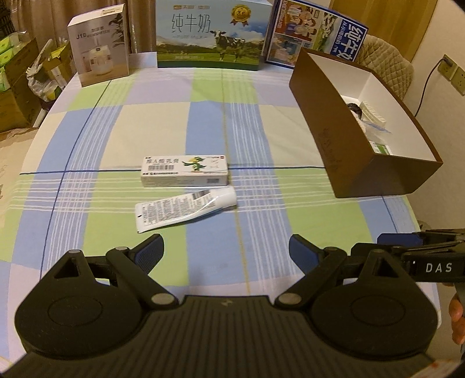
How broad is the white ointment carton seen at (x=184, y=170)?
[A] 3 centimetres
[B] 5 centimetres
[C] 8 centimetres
[B] 5 centimetres
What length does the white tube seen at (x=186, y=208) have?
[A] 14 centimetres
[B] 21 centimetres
[A] 14 centimetres
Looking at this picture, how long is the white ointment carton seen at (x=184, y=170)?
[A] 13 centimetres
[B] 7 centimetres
[A] 13 centimetres
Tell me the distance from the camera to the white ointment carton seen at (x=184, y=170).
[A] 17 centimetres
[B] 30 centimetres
[B] 30 centimetres
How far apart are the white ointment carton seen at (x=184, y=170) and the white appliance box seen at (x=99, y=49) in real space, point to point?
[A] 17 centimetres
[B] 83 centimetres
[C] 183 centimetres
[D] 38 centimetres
[D] 38 centimetres
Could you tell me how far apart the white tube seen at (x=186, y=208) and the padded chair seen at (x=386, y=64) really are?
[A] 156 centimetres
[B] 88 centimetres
[B] 88 centimetres
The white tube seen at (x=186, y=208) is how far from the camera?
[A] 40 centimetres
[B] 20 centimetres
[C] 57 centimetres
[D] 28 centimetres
[D] 28 centimetres
